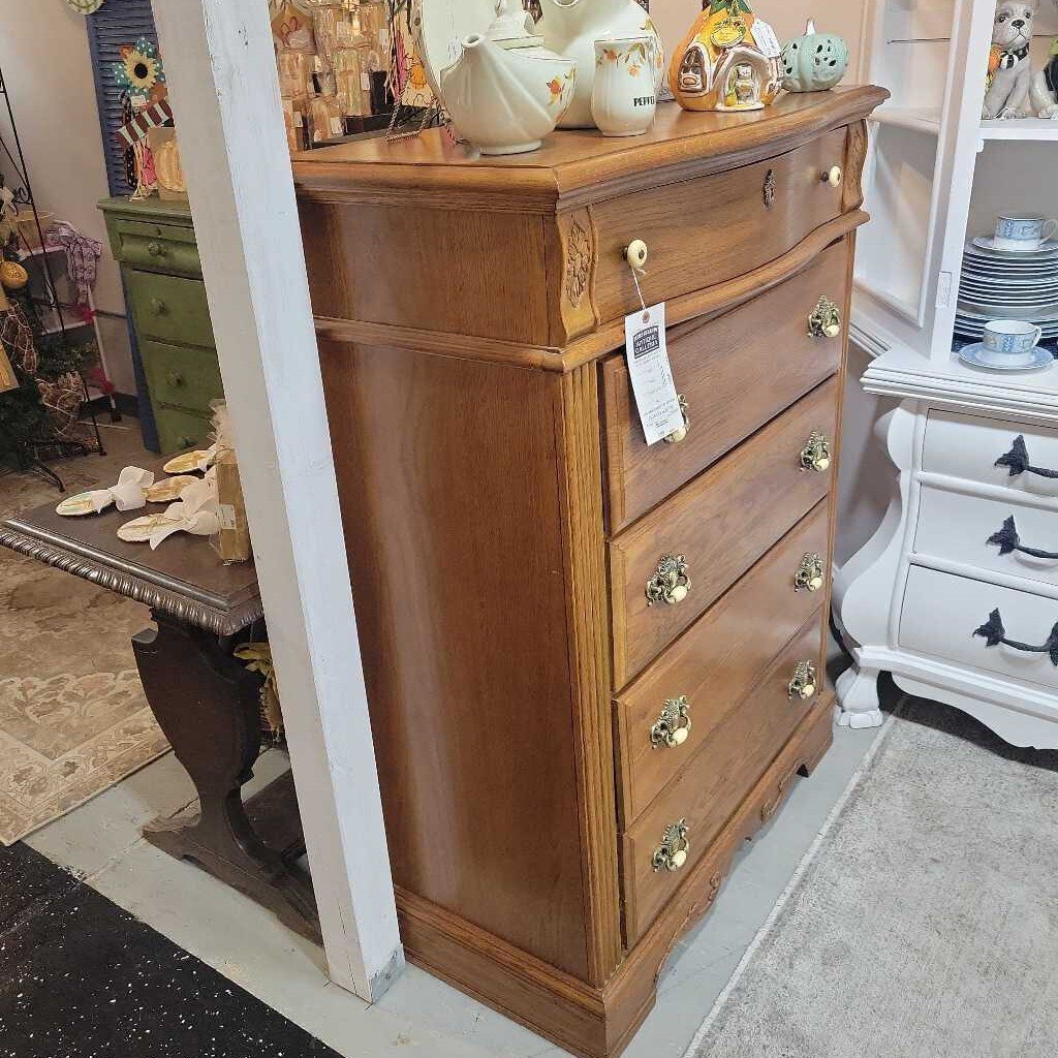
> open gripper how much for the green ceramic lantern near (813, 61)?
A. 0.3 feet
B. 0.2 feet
A
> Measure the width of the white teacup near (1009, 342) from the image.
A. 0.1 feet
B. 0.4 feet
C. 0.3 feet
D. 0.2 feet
C
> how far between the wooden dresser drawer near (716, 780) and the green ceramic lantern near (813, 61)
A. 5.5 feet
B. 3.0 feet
B
